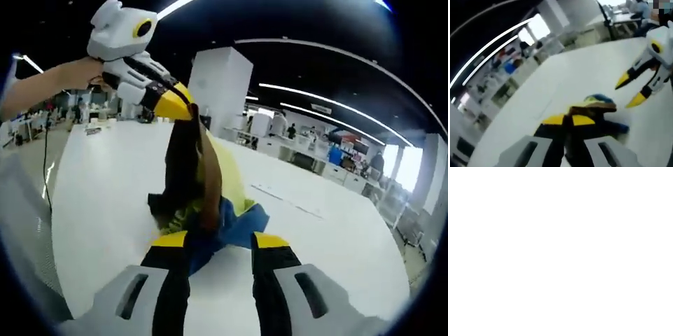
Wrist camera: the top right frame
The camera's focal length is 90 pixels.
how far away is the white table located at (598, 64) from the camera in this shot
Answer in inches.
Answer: Somewhere near 20.6 inches.
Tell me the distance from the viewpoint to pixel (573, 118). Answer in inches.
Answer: 3.9 inches, roughly.
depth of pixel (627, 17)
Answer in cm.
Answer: Roughly 51.4 centimeters from the viewpoint.
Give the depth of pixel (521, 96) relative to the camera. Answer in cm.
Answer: I'd say 77.6 centimeters.
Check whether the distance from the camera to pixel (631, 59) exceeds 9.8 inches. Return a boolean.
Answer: True
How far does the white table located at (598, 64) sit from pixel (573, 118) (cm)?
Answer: Somewhere around 49.7 centimeters.
